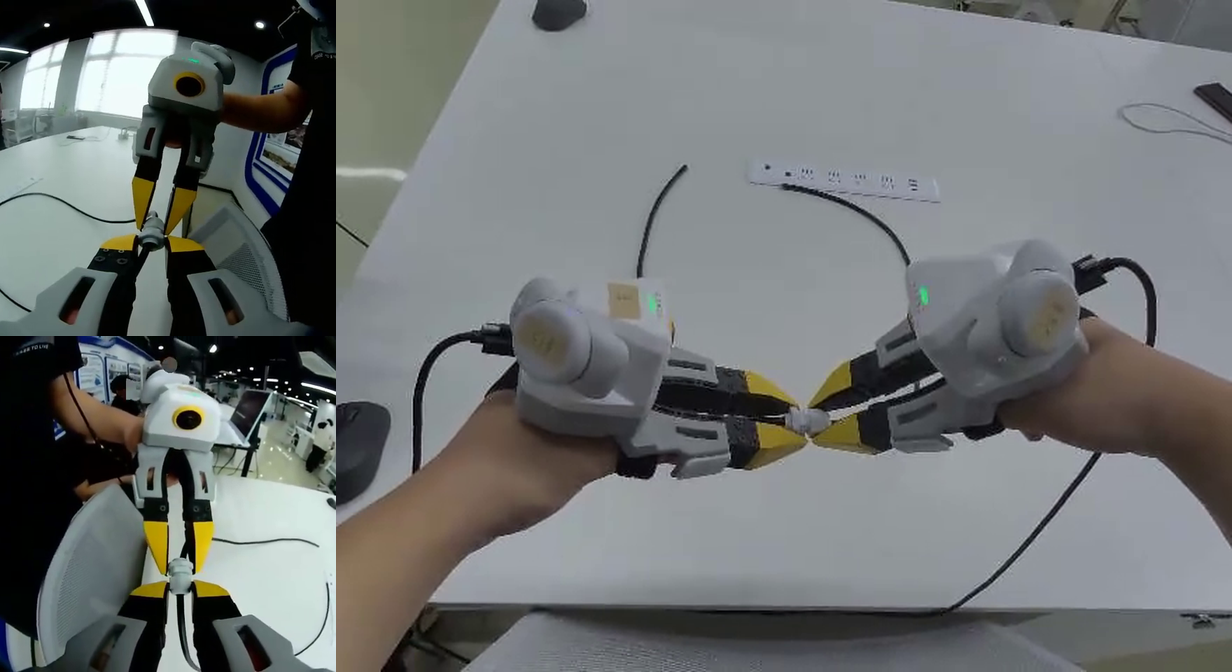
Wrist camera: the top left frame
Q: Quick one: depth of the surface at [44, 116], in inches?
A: 88.5 inches
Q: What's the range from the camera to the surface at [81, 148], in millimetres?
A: 920 millimetres
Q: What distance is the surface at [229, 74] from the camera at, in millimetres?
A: 125 millimetres
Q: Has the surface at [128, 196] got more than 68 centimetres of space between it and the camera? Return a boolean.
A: false
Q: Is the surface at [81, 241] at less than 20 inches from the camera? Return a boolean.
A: true
